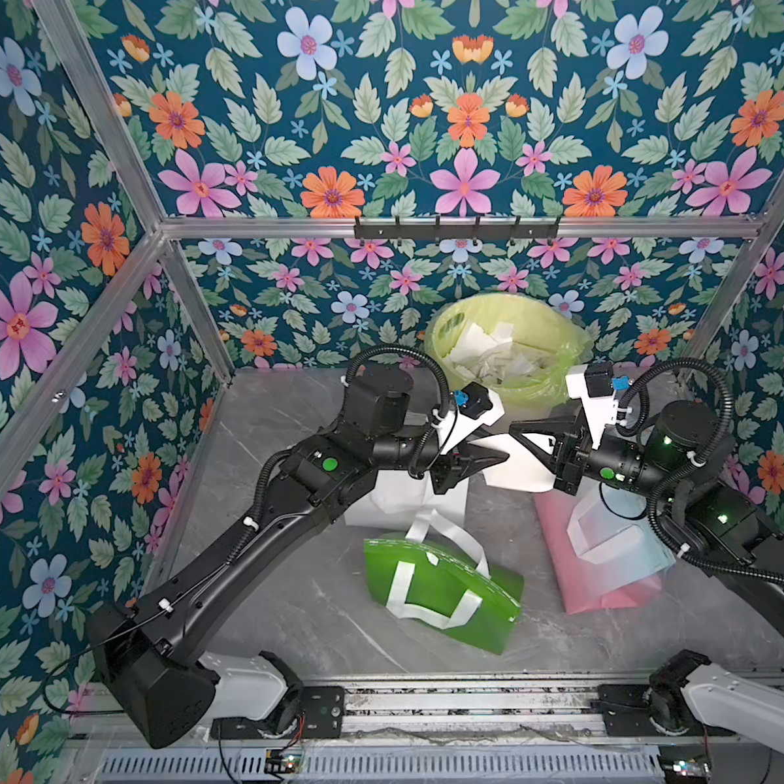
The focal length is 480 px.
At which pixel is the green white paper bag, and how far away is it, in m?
(437, 575), 0.690 m
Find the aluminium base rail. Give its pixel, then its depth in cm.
(512, 713), 76.2 cm
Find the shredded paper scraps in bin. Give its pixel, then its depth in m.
(496, 357), 1.023 m
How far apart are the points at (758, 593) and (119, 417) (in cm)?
99.3
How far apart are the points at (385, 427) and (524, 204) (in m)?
0.629
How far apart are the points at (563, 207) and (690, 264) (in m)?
0.330
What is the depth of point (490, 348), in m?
1.008
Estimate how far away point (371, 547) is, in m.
0.693
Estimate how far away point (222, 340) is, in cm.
119.2
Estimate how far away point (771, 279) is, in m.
0.958
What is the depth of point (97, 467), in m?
0.815
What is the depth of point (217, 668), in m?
0.511
